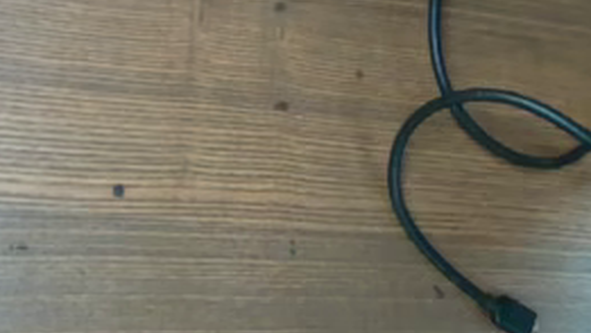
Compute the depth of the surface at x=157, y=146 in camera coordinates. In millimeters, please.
It's roughly 320mm from the lens.

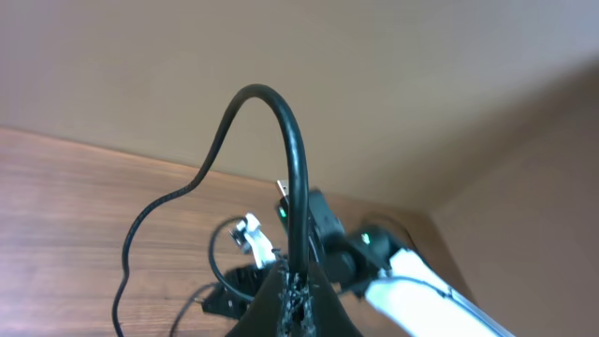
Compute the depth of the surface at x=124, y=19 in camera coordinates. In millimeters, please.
It's roughly 501mm from the lens.

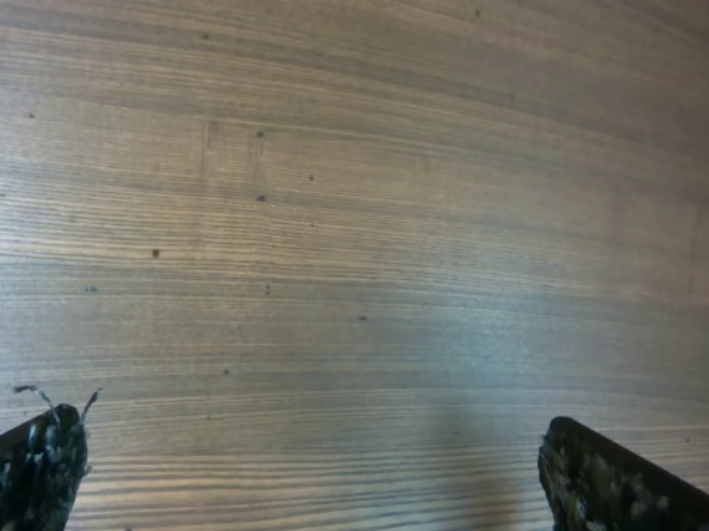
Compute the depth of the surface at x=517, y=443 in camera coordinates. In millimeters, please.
It's roughly 407mm from the lens.

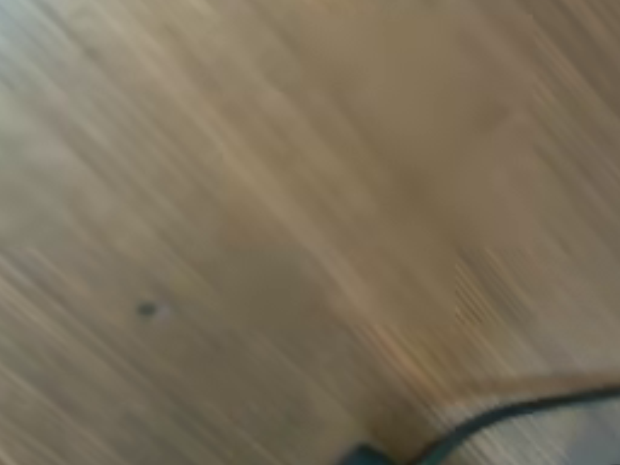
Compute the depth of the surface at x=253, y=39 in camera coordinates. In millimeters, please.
It's roughly 276mm from the lens.

